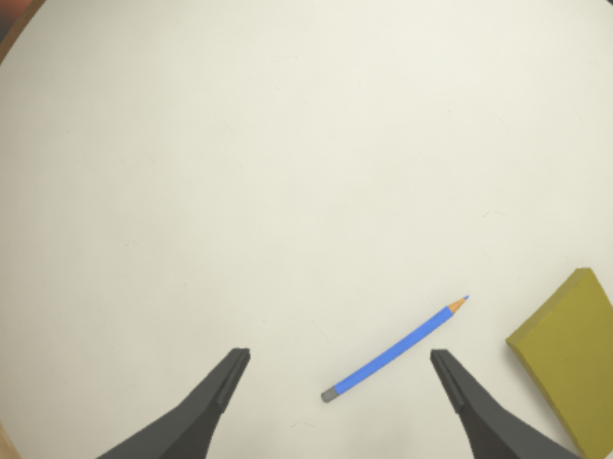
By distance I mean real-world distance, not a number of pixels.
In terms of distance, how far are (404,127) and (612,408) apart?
305mm

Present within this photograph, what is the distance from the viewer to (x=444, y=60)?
0.241 metres

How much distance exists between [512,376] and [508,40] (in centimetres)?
30.9

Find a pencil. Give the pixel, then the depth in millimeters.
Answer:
[392,351], 213 millimeters

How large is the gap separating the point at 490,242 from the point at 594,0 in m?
0.376

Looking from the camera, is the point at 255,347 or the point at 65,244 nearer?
the point at 255,347

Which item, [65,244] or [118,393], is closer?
[118,393]

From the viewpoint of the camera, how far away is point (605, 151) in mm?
196

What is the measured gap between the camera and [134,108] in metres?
0.311

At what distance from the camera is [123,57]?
1.095 feet

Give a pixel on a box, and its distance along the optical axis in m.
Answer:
(584,365), 0.162 m

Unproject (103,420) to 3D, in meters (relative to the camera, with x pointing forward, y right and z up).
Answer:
(0.275, -0.246, -0.213)

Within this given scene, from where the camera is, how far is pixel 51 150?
1.135 feet

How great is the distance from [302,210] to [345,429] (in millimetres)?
179

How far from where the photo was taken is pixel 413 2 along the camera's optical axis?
0.841ft

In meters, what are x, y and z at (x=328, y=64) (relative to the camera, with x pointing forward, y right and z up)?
(0.264, 0.016, 0.150)

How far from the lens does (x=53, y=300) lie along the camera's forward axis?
1.017ft

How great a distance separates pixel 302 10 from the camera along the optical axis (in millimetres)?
281
